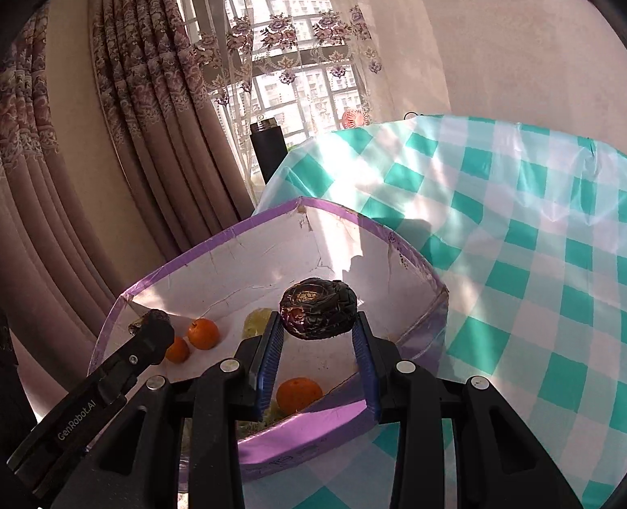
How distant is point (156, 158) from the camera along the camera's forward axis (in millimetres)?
629

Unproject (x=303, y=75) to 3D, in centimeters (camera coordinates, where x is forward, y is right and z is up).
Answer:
(88.1, -4.7, 77.4)

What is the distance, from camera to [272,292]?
36.6cm

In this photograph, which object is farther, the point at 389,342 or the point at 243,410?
the point at 389,342

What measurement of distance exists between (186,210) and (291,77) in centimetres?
68.9

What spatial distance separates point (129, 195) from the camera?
0.633m

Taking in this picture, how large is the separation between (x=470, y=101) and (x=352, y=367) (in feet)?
3.101

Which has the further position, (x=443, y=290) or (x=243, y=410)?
(x=443, y=290)

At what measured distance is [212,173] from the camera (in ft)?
2.311

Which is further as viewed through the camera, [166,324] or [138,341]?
[166,324]

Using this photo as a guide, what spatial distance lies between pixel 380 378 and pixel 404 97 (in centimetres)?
109.1

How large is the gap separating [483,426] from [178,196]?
84.2 cm

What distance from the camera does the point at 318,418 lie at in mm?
108

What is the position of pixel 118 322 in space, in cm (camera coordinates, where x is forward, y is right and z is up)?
(24.5, -25.7, -8.8)

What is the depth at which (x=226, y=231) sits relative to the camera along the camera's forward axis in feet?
1.028

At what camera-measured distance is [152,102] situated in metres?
0.532

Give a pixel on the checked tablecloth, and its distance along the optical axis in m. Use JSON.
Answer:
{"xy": [519, 241], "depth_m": 0.291}

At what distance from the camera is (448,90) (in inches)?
24.10
